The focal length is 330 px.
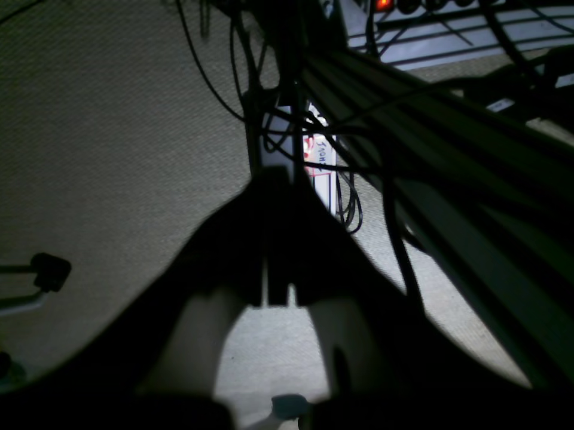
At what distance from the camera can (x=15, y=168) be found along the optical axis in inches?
22.90

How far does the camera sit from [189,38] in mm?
501

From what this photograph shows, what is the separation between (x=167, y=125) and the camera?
1.861 feet

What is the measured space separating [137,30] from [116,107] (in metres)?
0.128

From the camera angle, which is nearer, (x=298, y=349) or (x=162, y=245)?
(x=162, y=245)

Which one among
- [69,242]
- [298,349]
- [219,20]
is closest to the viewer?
[219,20]

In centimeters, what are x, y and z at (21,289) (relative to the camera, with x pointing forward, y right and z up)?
(73.3, -61.9, -17.4)

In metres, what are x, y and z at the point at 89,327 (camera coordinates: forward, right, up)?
(0.824, -0.511, -0.293)

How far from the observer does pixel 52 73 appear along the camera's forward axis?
0.507 m

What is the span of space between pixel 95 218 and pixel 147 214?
10.5cm

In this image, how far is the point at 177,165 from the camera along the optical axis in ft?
1.998

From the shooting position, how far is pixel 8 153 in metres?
0.566

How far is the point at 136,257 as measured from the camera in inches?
28.21

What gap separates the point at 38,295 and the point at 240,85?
601 mm

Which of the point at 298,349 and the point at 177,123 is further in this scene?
the point at 298,349

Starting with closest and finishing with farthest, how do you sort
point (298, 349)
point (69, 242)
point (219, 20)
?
1. point (219, 20)
2. point (69, 242)
3. point (298, 349)

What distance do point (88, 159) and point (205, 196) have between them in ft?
0.719

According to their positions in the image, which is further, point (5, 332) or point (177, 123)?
point (5, 332)

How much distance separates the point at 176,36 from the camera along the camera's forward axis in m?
0.497

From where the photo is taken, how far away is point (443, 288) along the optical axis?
90.0 centimetres

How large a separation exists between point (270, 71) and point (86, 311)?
71.6 centimetres

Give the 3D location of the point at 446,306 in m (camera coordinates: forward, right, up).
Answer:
(0.941, 0.458, -0.265)

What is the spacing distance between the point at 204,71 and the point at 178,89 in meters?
0.053
